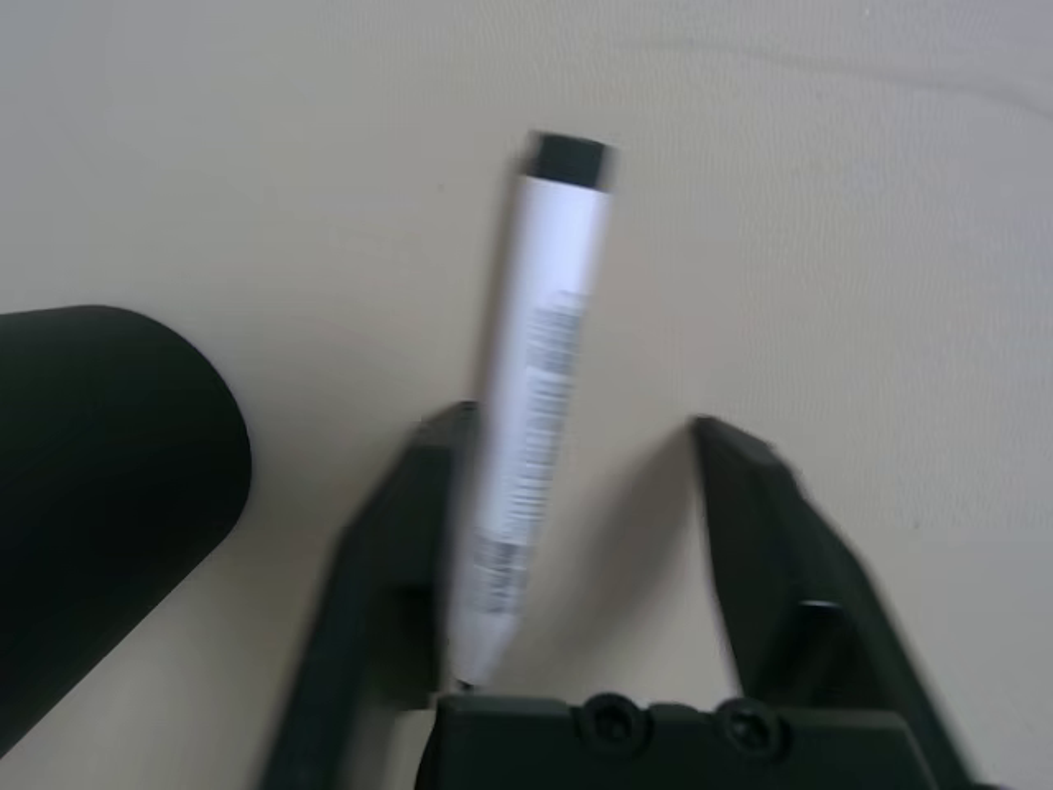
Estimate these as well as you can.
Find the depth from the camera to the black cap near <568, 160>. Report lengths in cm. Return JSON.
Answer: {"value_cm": 10.8}
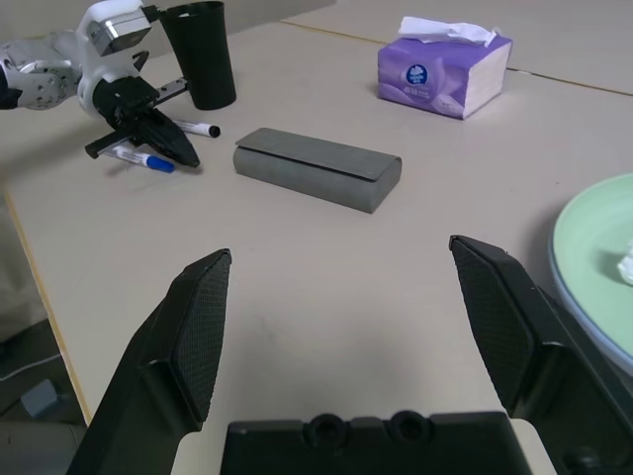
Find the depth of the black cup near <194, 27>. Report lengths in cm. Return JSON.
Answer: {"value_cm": 45.5}
